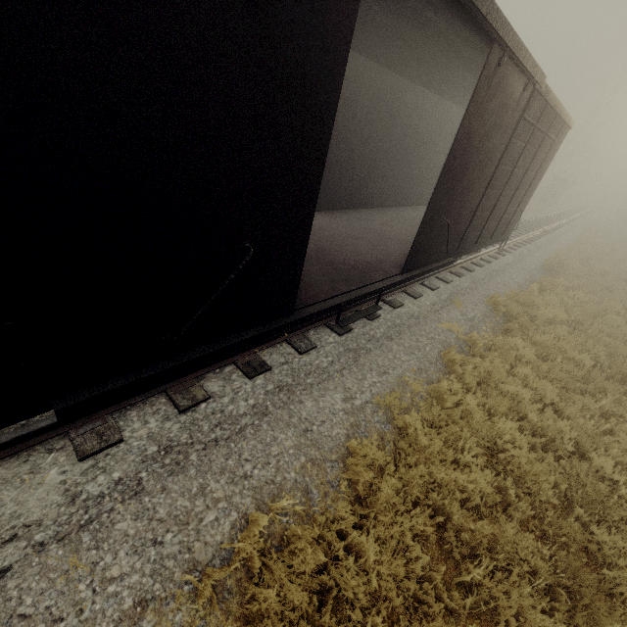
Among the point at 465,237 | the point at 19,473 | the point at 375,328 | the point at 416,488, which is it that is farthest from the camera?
the point at 465,237

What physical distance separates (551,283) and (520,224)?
12.5 m

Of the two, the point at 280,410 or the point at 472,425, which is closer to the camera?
the point at 280,410

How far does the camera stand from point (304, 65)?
2.34 metres

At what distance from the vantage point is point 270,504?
3.37m

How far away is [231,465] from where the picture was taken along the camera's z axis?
360cm

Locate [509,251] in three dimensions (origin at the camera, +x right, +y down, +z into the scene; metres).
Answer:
(9.10, -2.88, 14.53)

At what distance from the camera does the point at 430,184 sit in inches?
479

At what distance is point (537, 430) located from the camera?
18.5ft

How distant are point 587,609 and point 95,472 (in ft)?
17.0

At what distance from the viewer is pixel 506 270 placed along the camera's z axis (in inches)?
493

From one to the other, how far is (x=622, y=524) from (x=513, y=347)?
3.91m

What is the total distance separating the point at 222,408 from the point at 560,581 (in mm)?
4220

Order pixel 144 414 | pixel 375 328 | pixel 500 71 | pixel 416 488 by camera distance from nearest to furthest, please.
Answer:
pixel 144 414 < pixel 416 488 < pixel 500 71 < pixel 375 328

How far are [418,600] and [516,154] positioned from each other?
27.4 feet

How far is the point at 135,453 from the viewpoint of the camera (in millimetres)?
3357

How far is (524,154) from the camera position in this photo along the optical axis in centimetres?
749

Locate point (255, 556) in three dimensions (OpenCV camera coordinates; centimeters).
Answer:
(-54, 226, 291)

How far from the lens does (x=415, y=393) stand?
18.1 feet

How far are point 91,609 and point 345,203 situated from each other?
8.94 m

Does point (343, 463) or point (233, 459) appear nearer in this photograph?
point (233, 459)

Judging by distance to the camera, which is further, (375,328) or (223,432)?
(375,328)

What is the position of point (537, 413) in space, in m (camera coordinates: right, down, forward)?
(4.24, 1.90, 5.94)
